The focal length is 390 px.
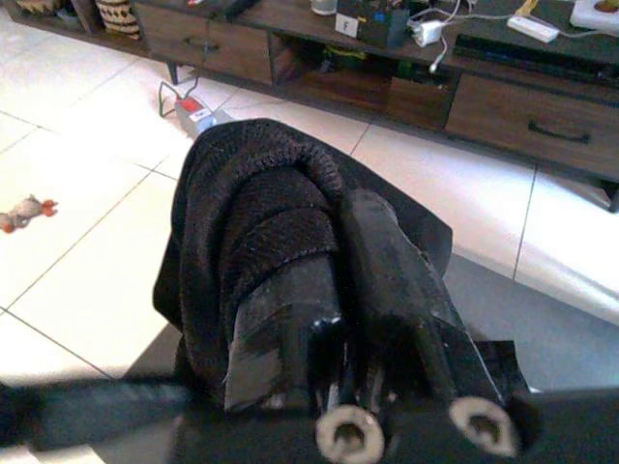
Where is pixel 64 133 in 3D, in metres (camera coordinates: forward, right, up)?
(1.411, -0.881, 0.348)

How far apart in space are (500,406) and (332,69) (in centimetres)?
134.3

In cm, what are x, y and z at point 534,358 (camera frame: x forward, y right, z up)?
(49.1, 29.0, -16.4)

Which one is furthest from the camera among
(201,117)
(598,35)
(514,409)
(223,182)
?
(201,117)

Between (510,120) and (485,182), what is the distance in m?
0.23

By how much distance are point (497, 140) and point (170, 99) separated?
1160 millimetres

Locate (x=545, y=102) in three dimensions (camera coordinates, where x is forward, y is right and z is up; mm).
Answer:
(900, 557, 296)

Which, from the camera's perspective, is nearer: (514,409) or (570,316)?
(514,409)

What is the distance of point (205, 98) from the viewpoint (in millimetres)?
1485

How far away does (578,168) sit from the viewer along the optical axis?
976 millimetres

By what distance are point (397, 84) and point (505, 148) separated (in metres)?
0.36

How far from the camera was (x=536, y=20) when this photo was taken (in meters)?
0.94

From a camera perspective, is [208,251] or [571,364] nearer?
[208,251]

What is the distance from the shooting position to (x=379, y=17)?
38.09 inches

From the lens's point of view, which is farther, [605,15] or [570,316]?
[605,15]

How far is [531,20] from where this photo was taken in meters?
0.94

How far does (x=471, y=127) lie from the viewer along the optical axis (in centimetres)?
103.3

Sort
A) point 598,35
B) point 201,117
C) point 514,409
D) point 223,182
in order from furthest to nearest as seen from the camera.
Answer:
1. point 201,117
2. point 598,35
3. point 223,182
4. point 514,409

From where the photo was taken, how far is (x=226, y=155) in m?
0.09

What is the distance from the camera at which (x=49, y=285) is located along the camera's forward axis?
3.416 ft

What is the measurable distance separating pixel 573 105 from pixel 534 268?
0.39 meters

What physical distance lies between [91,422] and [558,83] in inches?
42.19

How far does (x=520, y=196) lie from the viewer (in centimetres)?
111.5
